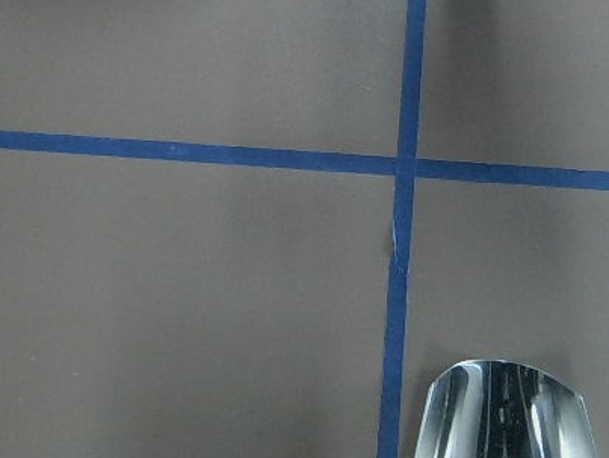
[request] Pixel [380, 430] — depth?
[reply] 344 mm
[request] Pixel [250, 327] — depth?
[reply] 356 mm
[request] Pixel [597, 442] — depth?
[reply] 336 mm
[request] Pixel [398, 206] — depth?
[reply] 357 mm
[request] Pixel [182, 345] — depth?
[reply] 357 mm
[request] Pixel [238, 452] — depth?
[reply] 348 mm
